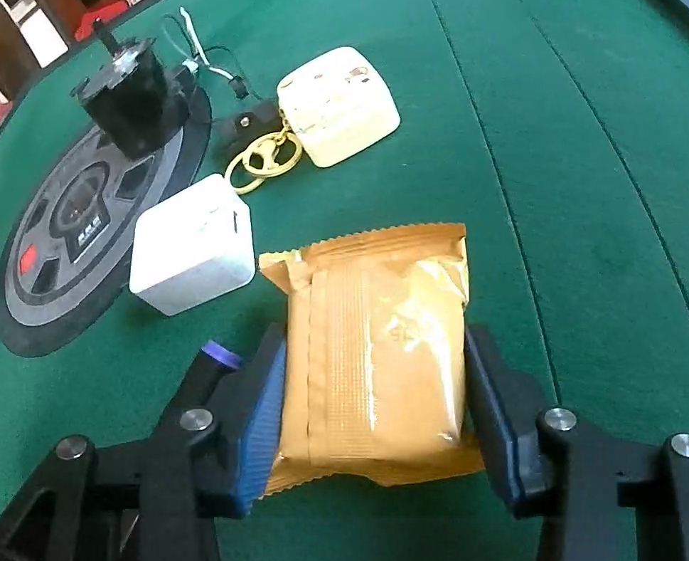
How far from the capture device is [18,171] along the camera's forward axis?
0.376 m

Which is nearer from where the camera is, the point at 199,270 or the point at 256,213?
the point at 199,270

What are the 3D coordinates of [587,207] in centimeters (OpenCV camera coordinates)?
(8.4, -2.4, 13.4)

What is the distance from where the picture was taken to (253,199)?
7.75 inches

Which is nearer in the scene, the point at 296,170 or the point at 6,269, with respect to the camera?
the point at 296,170

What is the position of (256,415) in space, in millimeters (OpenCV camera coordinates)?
(-18, 28, 86)

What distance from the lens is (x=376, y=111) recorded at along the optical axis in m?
0.174

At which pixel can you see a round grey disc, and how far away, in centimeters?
(65, 243), 25.0 centimeters

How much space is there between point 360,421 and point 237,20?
1.138 feet

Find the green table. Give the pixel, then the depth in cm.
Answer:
[612, 114], 14.6 cm

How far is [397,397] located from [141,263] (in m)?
0.125

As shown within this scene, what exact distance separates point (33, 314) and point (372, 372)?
24.2 cm

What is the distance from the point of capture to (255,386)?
0.094m

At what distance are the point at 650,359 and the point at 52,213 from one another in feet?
1.195

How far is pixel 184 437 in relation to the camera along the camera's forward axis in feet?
0.252

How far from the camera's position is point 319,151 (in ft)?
0.595

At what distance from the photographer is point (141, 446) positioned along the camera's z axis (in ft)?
0.263

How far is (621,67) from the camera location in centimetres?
15.4

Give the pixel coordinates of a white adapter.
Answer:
(189, 250)

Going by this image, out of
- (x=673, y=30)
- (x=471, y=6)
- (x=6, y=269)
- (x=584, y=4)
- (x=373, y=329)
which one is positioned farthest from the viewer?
(x=6, y=269)
